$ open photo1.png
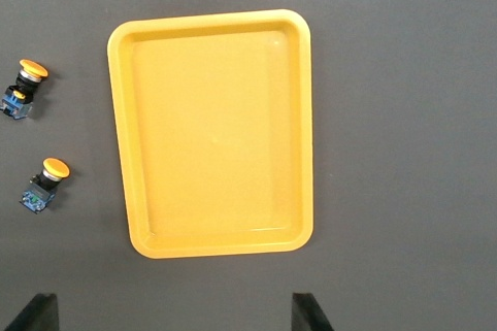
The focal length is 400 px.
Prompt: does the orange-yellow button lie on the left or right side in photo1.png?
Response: Left

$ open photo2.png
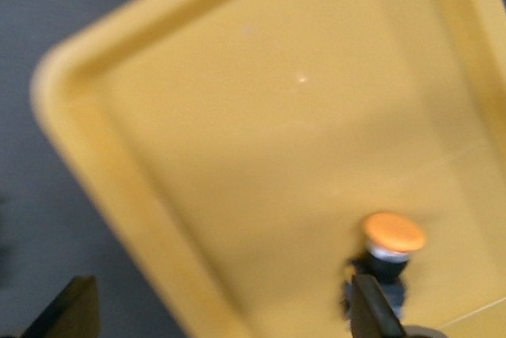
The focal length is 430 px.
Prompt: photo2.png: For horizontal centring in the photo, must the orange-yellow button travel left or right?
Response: Left

